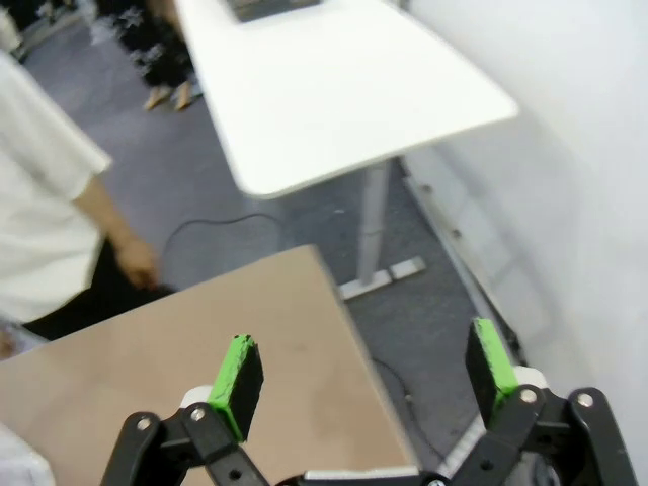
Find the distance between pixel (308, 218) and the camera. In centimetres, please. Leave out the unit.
168.0

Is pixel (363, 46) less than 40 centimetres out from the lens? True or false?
False

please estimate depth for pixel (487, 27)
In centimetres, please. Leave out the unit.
77.5

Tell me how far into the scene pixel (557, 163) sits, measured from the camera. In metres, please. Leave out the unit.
0.751

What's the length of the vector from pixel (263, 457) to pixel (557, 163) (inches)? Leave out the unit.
33.6

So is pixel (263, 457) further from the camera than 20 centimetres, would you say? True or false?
True

